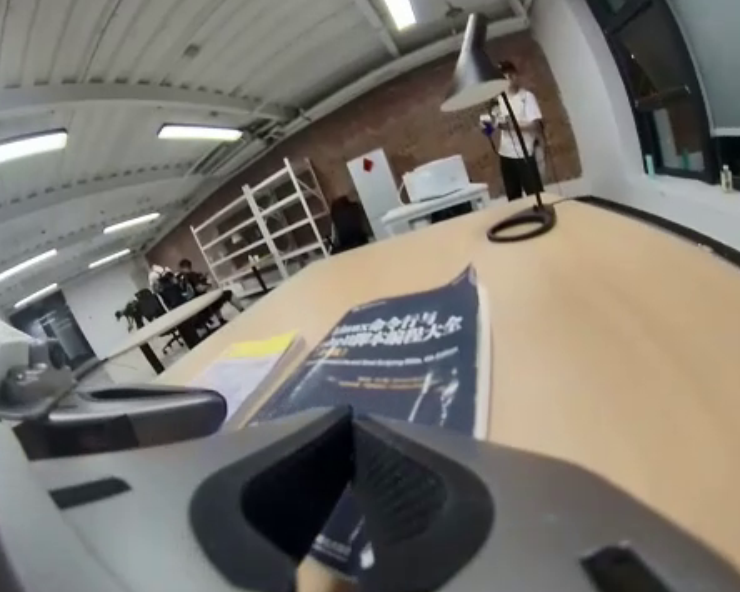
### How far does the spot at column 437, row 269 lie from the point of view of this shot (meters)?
0.48

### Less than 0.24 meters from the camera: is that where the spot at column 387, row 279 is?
no

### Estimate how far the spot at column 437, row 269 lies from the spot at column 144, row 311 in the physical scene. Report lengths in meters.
4.53

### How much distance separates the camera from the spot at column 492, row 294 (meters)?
0.33

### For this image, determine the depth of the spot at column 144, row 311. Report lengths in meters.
3.09

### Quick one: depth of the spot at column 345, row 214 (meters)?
3.65

